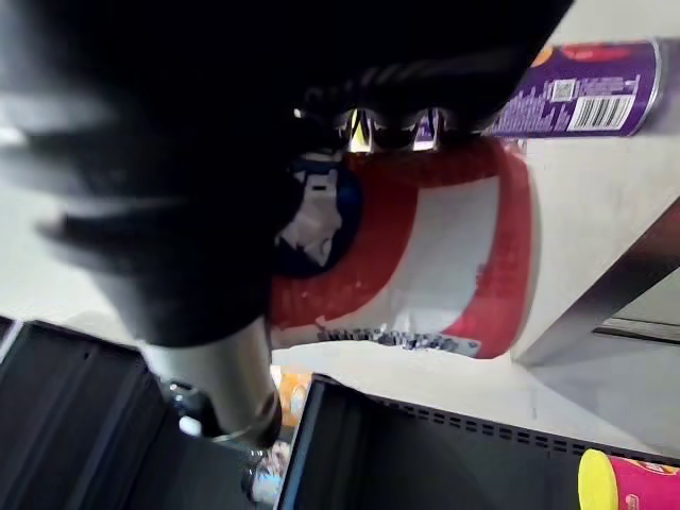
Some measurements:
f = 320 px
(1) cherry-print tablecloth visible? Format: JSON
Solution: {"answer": false}
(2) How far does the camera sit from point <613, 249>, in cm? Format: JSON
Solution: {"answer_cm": 23.8}
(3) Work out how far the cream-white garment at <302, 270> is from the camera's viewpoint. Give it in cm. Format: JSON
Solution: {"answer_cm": null}
